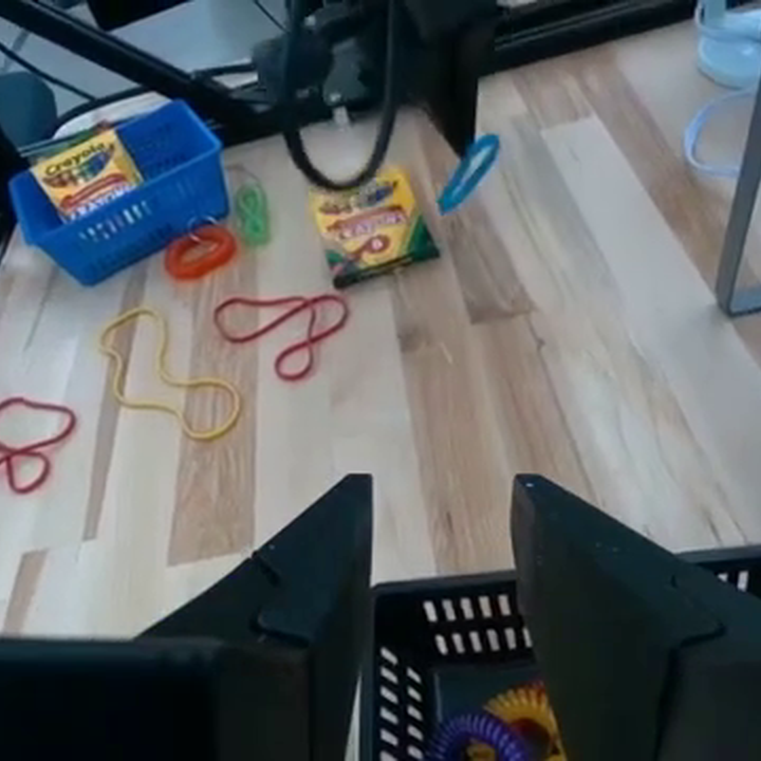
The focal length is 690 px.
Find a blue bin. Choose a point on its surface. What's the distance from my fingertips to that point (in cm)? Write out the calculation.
Where the fingertips would meet: at (443, 499), depth ≈ 10.9 cm
Blue bin: at (96, 244), depth ≈ 49.4 cm
Ahead = object depth - fingertip depth = 49.4 - 10.9 = 38.5 cm
Right of the fingertips ≈ -21.4 cm
Down from the fingertips ≈ -11.9 cm
Straight-line distance = √(ahead² + right² + down²) = √(38.5² + (-21.4)² + (-11.9)²) = 45.6 cm
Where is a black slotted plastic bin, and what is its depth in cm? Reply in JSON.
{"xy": [449, 656], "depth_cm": 27.4}
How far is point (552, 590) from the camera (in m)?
0.09
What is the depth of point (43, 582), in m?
0.36
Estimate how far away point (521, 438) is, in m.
0.34
